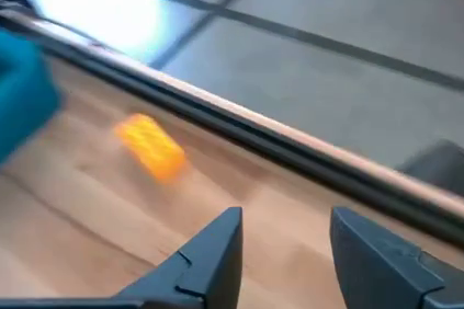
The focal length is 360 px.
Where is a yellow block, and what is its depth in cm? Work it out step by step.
Pixel: (147, 140)
Edges: (138, 158), (165, 131)
Span in the image = √((165 - 138)² + (158 - 131)²) = 38 px
Physical span ≈ 3.4 cm
Depth = focal length · physical span / span in the image = 360 · 3.4 / 38 = 32.2 cm
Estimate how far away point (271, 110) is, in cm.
151.6
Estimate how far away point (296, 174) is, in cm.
31.0
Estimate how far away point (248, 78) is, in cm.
163.3
